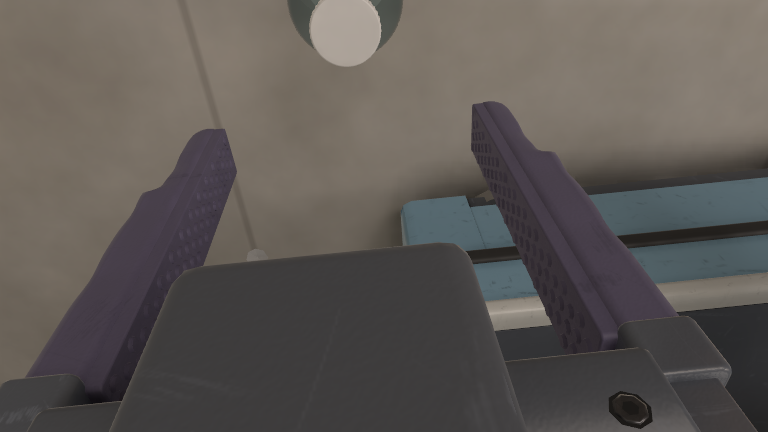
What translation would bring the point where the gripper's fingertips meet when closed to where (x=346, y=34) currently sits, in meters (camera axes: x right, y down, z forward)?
(-0.009, -0.070, 0.093)

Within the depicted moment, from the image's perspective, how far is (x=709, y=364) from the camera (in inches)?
2.83

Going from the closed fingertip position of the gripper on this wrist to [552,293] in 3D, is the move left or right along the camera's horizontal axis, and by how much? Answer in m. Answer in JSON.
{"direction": "right", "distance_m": 0.045}

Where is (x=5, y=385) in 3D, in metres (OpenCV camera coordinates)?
(-0.059, 0.026, 0.077)

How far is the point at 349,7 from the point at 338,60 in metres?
0.028

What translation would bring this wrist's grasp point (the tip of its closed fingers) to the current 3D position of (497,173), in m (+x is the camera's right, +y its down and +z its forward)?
(0.042, 0.015, -0.032)

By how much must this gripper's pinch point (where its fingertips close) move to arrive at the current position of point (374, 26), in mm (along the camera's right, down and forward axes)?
(6, -73, 92)

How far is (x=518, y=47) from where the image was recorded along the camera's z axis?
0.470m

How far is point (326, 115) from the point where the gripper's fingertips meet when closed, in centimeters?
34.2

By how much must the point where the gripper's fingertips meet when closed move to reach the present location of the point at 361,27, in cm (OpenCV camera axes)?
(-0.1, -7.3, 9.2)

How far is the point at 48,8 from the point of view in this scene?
424 millimetres

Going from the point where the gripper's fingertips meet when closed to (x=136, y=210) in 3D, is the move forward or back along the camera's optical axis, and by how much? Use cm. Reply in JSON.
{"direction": "back", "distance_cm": 4.4}

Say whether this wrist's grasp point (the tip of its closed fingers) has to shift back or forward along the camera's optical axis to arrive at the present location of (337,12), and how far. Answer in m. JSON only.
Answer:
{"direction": "forward", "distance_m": 0.087}

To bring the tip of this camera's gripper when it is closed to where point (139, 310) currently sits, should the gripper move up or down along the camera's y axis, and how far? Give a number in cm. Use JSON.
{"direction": "down", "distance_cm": 4.4}

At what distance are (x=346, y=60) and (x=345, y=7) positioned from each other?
27 mm

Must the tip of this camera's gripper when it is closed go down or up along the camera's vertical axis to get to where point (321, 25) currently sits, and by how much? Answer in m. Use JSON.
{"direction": "up", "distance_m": 0.073}

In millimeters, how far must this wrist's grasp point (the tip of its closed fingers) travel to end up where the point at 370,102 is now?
337

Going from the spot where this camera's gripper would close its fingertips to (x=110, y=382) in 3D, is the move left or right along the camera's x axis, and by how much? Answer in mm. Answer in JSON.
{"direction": "left", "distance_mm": 35}

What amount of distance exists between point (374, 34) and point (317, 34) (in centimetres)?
3.0

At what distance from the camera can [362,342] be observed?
41 millimetres
